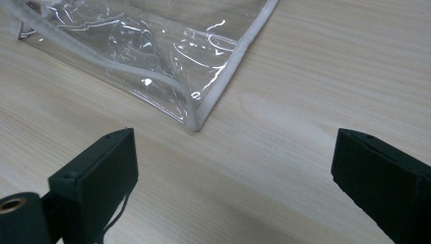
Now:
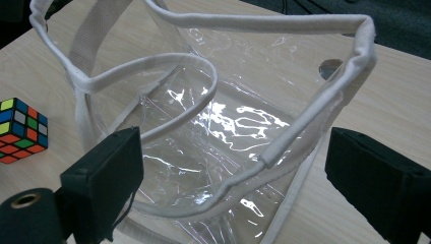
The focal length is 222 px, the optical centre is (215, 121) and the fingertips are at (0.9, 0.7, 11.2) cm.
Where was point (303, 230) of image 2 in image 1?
[261, 73]
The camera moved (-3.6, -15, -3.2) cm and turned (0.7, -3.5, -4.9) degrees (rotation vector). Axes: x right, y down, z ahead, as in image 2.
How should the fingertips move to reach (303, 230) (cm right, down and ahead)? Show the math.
Same point in image 1: (261, 73)
Lens distortion: small
Corrected for the turn = (261, 73) rotated by (-0.7, 3.5, 4.9) degrees = (279, 80)
Shift in y = 80 − 230 = -150 px
Pixels from centre = 80 − 121 = -41 px
Depth = (focal length × move down − pixels from centre × move ahead) ÷ shift = (222 × (-15) − (-41) × (-3.2)) ÷ (-150) = (-3330 − 131.2) ÷ (-150) = -3461.2 ÷ (-150) = 23.1 cm
Right of the camera ≈ 9.3 cm
Down from the camera ≈ 11.4 cm
Offset = (right, down, depth) − fingertips = (9.3, 11.4, 23.1) − (0.9, 0.7, 11.2) = (8.4, 10.7, 11.9) cm
Would closing now pinch that exact spot? no
